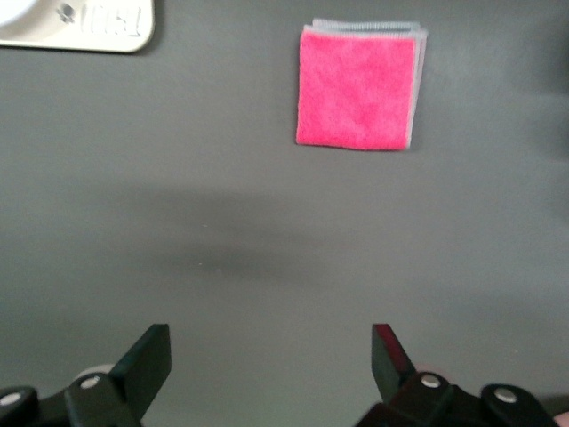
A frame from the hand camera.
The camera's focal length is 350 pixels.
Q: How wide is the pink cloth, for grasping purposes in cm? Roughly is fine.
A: approximately 12 centimetres
